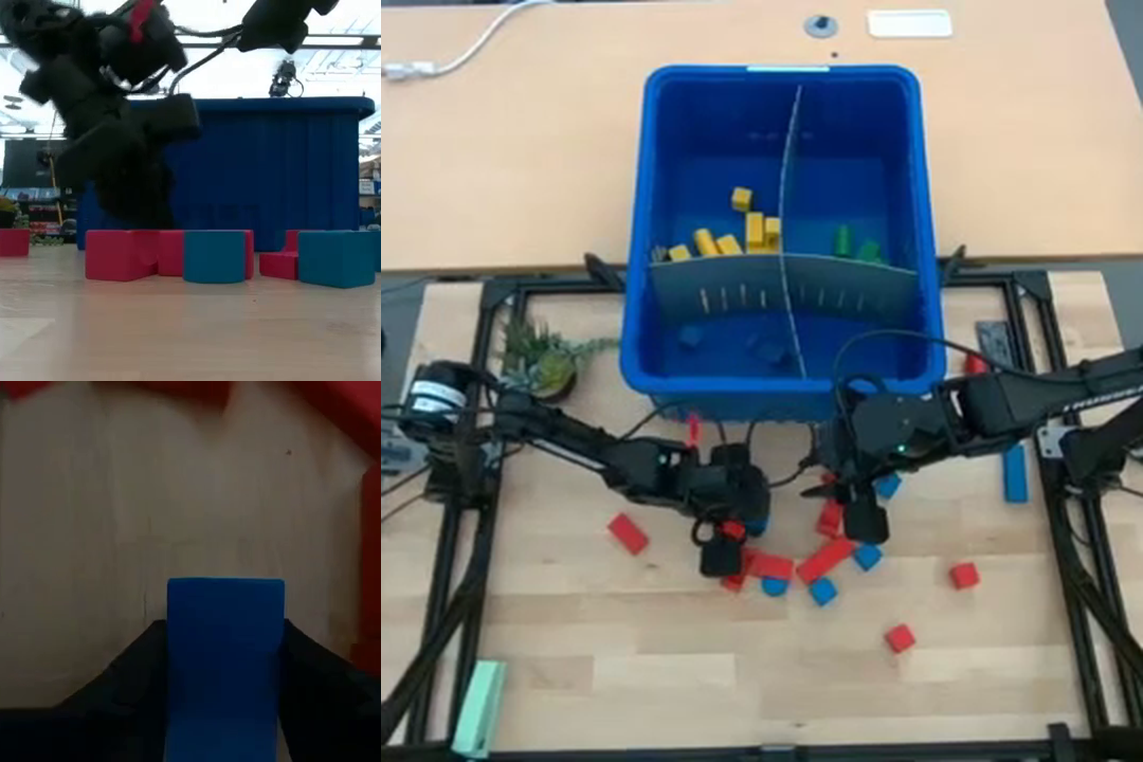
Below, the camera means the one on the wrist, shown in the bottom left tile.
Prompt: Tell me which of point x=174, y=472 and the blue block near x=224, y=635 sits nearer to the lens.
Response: the blue block near x=224, y=635

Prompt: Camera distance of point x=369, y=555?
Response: 11.5 centimeters

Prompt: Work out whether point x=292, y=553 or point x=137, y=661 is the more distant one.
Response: point x=292, y=553

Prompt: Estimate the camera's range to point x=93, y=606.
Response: 11.9 centimeters

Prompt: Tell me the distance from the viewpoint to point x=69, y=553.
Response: 12.4 centimeters

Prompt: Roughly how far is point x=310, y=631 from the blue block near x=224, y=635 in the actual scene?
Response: 4.2 centimeters

